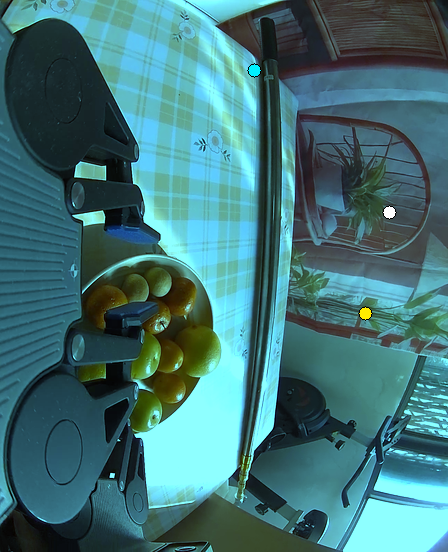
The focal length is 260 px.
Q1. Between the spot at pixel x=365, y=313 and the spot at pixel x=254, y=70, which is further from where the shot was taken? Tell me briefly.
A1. I'd go with the spot at pixel x=365, y=313.

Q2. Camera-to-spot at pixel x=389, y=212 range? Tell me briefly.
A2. Approximately 566 mm.

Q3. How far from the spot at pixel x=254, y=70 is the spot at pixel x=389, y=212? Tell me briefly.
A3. Estimated: 496 mm.

